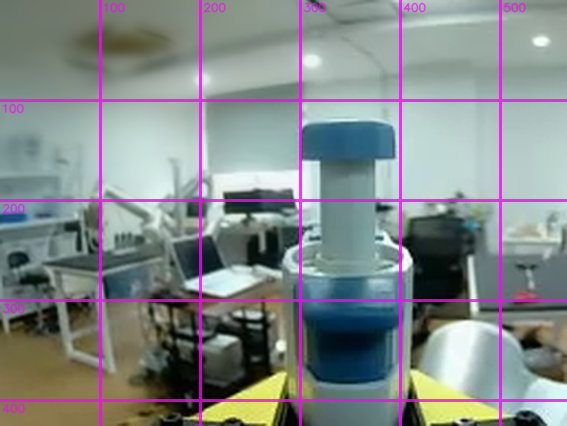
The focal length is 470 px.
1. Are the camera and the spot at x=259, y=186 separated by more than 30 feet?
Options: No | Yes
No
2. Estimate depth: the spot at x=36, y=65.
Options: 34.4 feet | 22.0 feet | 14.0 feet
14.0 feet
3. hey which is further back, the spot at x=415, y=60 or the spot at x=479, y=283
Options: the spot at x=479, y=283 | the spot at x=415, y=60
the spot at x=415, y=60
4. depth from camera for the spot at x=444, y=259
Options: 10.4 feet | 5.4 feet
10.4 feet
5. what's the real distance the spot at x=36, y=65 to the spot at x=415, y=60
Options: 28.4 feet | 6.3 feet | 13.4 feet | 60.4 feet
13.4 feet
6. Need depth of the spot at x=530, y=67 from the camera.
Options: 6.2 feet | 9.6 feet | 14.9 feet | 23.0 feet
14.9 feet
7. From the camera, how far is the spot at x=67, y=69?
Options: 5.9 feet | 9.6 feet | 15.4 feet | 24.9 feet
15.4 feet
